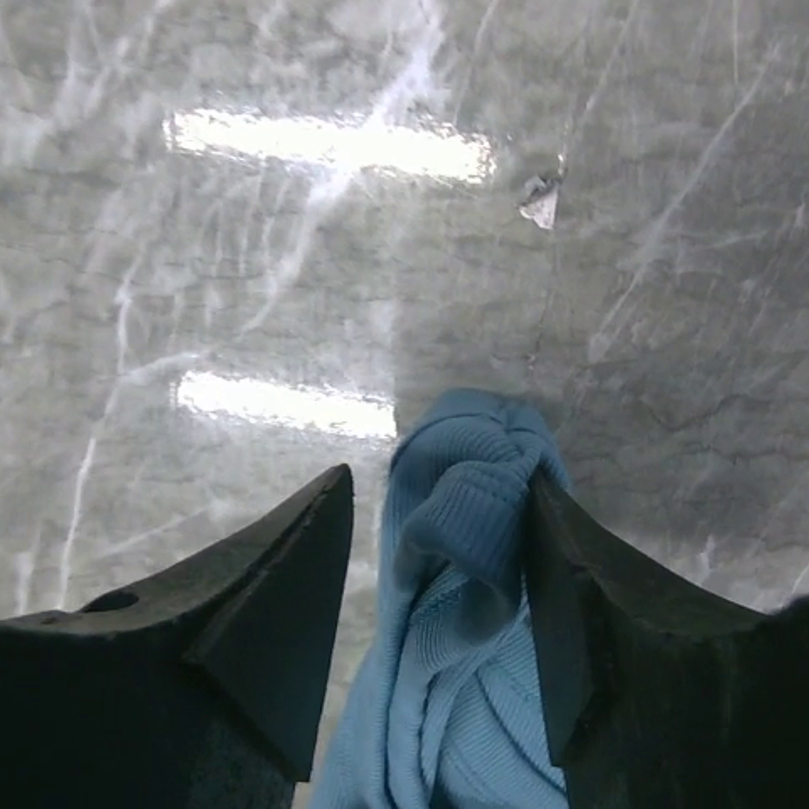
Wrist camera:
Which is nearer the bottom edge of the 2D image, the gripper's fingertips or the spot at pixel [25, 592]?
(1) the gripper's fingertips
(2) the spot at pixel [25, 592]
(2) the spot at pixel [25, 592]
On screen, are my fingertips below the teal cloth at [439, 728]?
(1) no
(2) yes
(1) no
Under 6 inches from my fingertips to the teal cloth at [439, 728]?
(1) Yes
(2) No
(1) Yes
